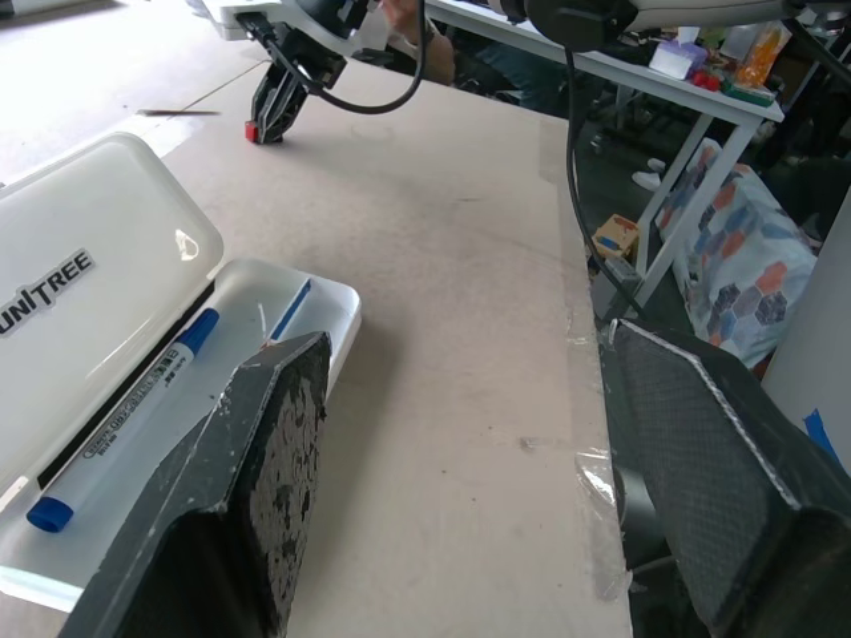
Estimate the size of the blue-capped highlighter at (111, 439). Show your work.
True size ≈ 12.6 cm
Endpoints: (39, 526), (217, 313)
Apparent size = sqrt((217 - 39)^2 + (526 - 313)^2) = 278 px
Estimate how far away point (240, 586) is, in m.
0.063
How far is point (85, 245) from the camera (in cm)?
23.1
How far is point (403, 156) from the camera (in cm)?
49.0
